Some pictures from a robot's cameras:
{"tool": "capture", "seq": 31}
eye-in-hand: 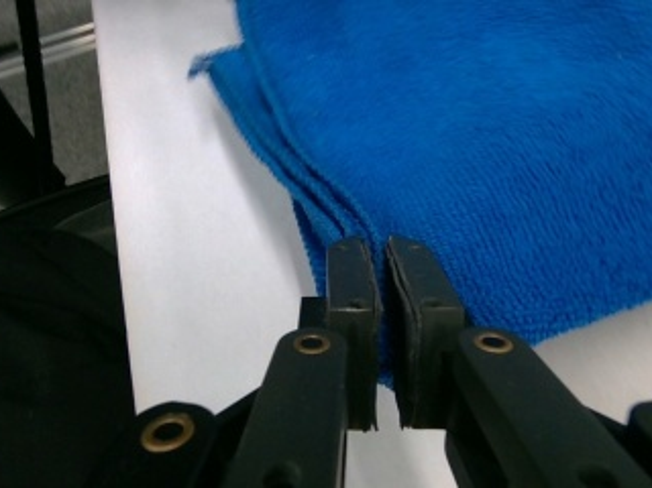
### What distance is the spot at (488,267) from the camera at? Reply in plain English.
Measured from the camera, the spot at (488,267) is 4.7 inches away.

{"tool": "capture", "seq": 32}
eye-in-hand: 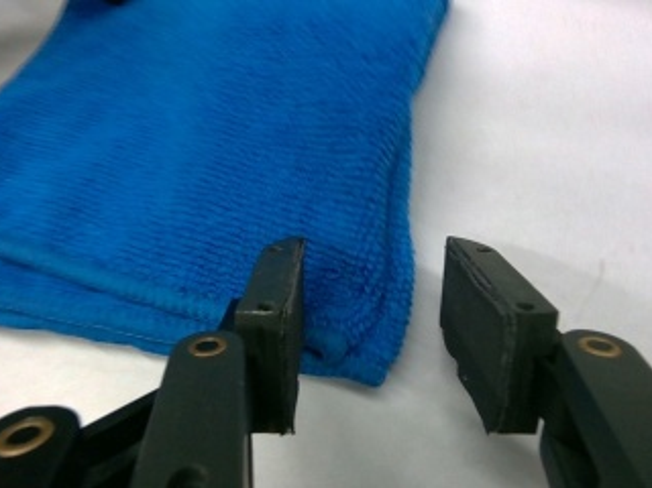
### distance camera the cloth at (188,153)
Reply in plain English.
Seen from the camera, the cloth at (188,153) lies at a depth of 5.7 inches.

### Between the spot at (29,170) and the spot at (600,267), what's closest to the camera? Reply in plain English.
Looking at the spot at (29,170) and the spot at (600,267), the camera sits closer to the spot at (600,267).

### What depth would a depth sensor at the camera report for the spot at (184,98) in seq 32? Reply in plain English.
Seen from the camera, the spot at (184,98) in seq 32 lies at a depth of 6.4 inches.

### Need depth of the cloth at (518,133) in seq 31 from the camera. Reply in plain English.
The z-distance from the camera to the cloth at (518,133) in seq 31 is 5.9 inches.

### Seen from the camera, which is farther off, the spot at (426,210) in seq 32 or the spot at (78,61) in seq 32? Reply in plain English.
Depth comparison of the spot at (426,210) in seq 32 and the spot at (78,61) in seq 32: the farther is the spot at (78,61) in seq 32.

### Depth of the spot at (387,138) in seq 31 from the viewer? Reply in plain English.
From the lens, the spot at (387,138) in seq 31 is about 6.2 inches away.

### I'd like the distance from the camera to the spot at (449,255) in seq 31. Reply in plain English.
Along the camera's viewing axis, the spot at (449,255) in seq 31 is 4.8 inches out.

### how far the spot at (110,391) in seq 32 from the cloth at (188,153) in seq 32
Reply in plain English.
The estimated distance from the cloth at (188,153) in seq 32 to the spot at (110,391) in seq 32 is 2.9 inches.

